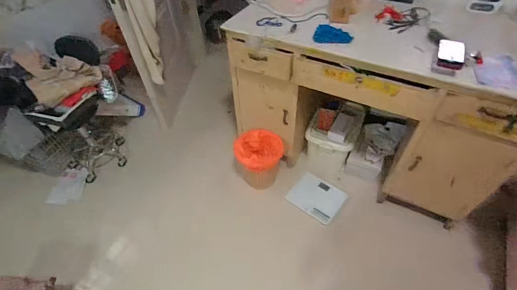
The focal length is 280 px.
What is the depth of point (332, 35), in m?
1.11
